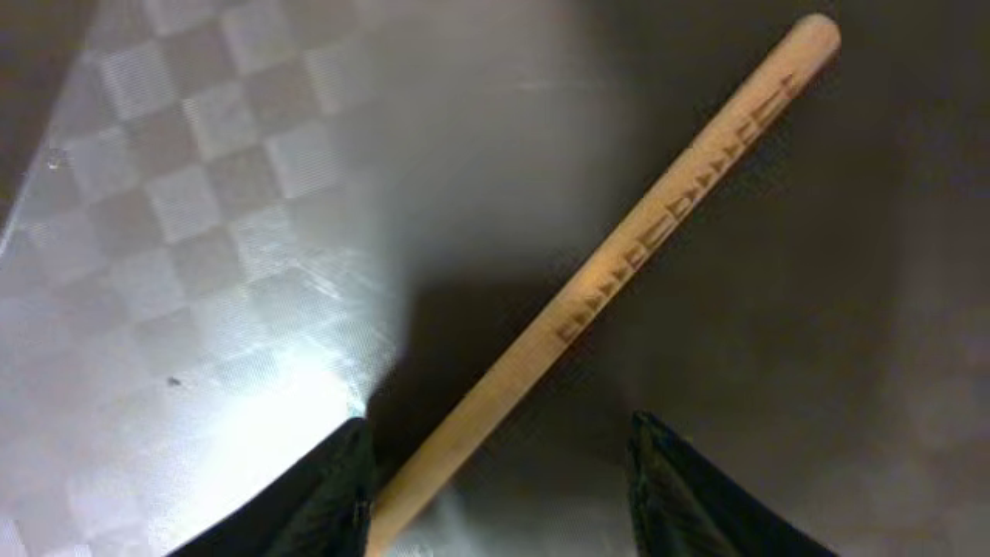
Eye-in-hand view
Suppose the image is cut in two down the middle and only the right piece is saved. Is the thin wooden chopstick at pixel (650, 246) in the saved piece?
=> yes
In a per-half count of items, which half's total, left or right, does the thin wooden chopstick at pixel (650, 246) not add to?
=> left
